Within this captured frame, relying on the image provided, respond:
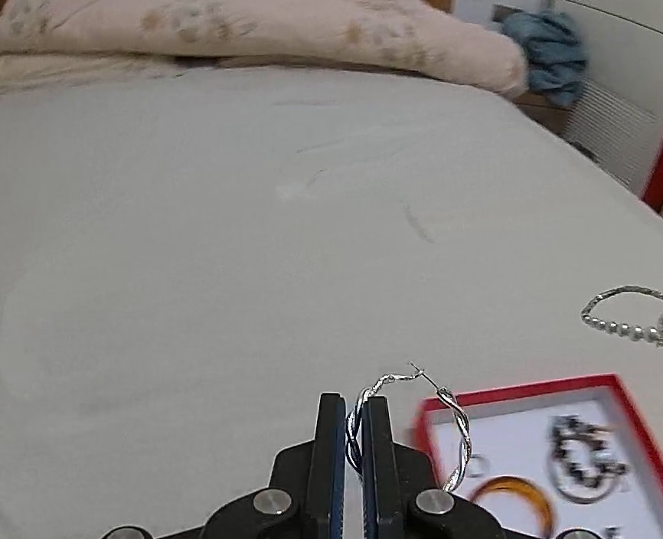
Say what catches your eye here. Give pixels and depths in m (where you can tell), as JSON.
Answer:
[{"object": "twisted silver hoop earring", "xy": [461, 426]}, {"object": "wide white bed", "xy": [158, 285], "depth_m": 0.464}, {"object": "red-rimmed white jewelry tray", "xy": [660, 459], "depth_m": 0.309}]

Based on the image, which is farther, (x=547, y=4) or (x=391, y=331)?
(x=547, y=4)

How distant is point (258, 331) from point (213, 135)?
47.9 cm

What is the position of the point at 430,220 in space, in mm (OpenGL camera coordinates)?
(129, 64, -609)

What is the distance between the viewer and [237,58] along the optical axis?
1.18 meters

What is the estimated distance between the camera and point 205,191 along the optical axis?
2.041ft

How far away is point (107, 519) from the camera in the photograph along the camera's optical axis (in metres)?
0.27

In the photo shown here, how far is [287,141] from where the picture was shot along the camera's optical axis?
30.67 inches

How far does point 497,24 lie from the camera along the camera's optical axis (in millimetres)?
1663

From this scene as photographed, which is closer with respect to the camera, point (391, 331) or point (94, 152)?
point (391, 331)

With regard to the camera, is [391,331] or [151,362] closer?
[151,362]

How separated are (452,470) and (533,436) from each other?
83 mm

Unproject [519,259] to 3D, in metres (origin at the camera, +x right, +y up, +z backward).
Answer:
(0.233, 0.014, -0.557)

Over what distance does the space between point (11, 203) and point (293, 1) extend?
3.017 ft

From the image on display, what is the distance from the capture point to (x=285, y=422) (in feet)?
1.15

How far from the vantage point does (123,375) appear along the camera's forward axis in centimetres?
36.9

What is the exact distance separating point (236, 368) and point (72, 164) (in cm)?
51.7

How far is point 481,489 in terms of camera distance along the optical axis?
307mm
